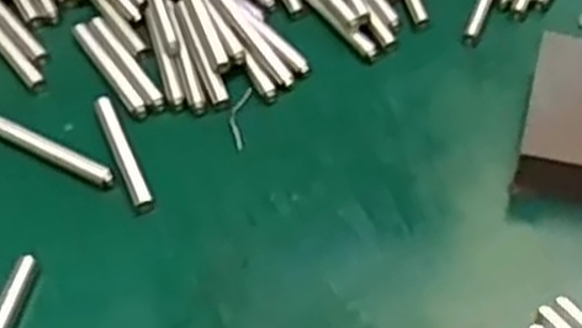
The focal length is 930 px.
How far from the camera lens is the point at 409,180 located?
0.377 m

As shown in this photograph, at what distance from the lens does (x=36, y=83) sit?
16.28 inches

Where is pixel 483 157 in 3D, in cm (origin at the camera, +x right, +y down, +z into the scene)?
(8.0, -0.3, 38.3)

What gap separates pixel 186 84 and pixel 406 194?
10.6cm

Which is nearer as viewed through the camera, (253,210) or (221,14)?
(253,210)

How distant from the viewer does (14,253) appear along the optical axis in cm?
36.5

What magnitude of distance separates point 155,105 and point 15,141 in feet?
0.187

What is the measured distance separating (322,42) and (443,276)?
0.429 ft

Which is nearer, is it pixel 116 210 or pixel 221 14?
pixel 116 210

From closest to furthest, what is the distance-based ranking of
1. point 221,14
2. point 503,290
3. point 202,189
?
point 503,290 → point 202,189 → point 221,14

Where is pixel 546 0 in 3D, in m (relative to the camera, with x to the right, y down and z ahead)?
(0.121, -0.077, 0.431)

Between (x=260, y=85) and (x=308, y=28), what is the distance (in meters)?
0.042

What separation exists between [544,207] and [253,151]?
12.1cm

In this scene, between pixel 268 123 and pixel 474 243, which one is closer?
pixel 474 243

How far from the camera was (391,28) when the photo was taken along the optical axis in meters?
0.423

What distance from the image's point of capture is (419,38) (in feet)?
1.388

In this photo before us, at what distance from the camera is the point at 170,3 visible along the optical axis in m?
0.431

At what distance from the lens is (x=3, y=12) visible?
1.429ft

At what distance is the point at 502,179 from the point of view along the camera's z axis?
0.374 metres

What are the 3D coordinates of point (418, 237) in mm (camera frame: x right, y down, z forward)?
(49, 29, 359)

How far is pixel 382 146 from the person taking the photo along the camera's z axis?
15.31 inches

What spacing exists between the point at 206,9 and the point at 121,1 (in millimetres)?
41

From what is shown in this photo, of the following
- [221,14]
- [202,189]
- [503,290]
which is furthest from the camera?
[221,14]
